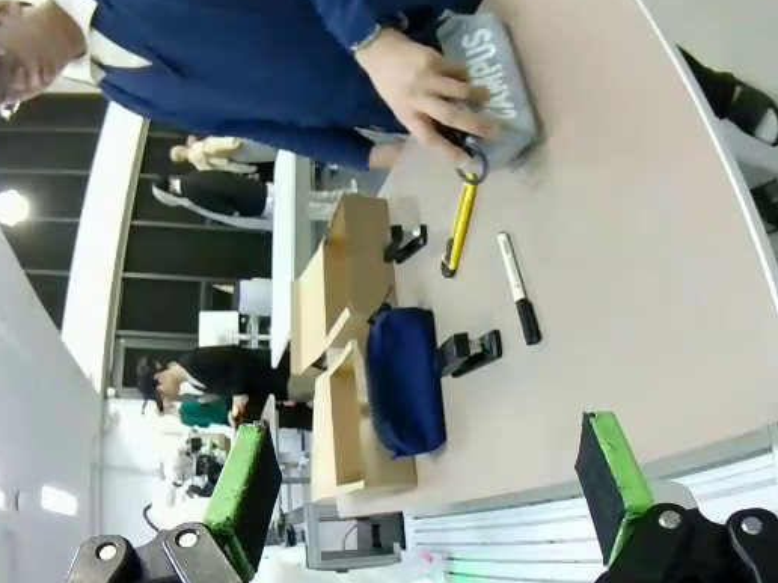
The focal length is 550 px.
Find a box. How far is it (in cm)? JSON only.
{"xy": [344, 282], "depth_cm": 91.1}
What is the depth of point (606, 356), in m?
0.433
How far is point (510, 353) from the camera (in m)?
0.560
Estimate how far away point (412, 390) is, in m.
0.720
